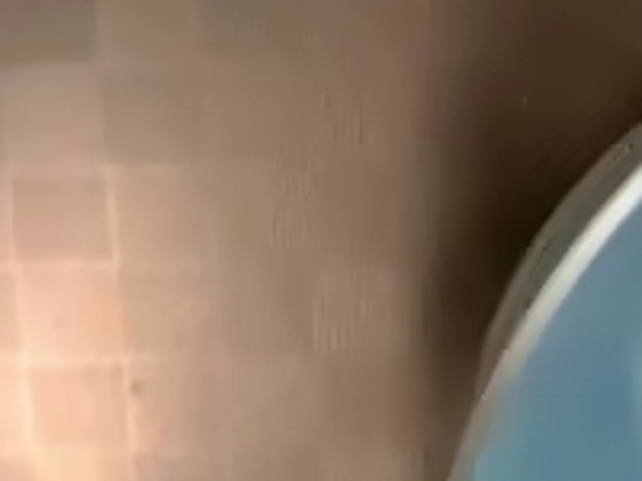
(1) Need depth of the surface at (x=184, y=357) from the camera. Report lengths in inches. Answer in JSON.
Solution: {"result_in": 5.4}
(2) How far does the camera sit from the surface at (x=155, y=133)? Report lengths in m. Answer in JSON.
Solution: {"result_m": 0.130}
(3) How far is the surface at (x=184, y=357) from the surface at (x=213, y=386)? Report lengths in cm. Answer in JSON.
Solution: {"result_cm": 0.5}
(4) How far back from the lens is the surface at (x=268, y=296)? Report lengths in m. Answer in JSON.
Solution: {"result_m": 0.133}
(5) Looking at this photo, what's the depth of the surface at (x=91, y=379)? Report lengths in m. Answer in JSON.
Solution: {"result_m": 0.138}
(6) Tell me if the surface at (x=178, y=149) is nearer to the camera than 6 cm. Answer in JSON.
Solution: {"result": false}
